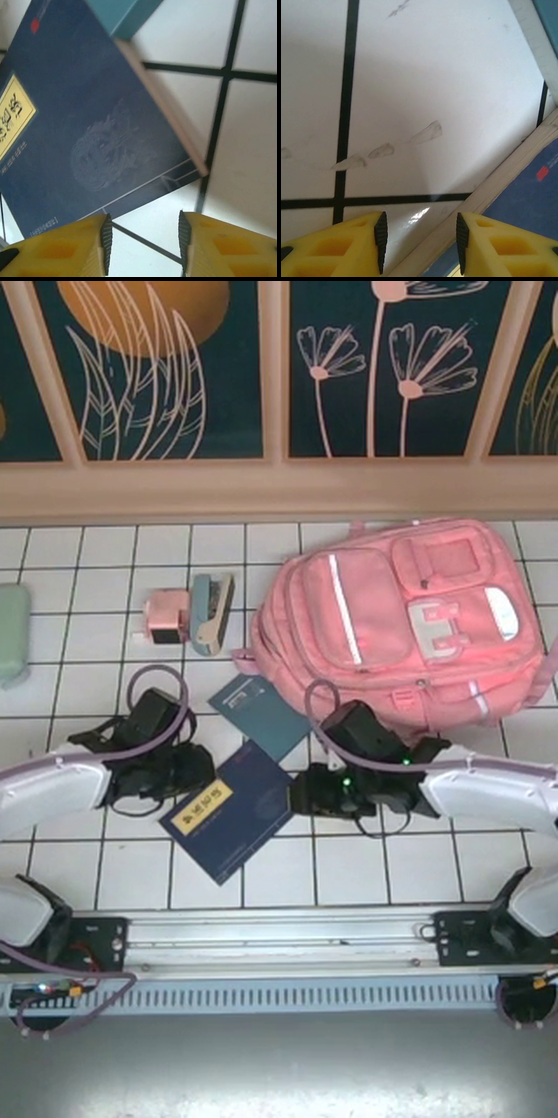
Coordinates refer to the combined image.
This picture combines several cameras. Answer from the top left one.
Q: The blue book at pixel x=83, y=115: left or right of the hand?
A: left
Q: Wrist camera view: which way, up or down, to aim the gripper at the blue book at pixel x=83, y=115?
A: up
